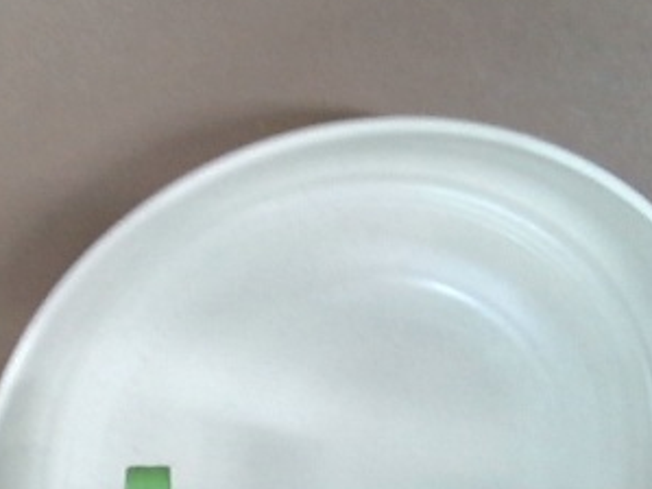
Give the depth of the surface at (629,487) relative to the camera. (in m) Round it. About 0.24 meters.
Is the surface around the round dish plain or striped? Plain
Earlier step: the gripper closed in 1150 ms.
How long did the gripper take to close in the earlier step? 1150 ms
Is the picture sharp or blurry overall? Blurry
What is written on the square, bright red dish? The dish is round and whitish, not square and red, and no writing is visible on it.
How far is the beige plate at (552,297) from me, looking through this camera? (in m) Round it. About 0.22 meters.
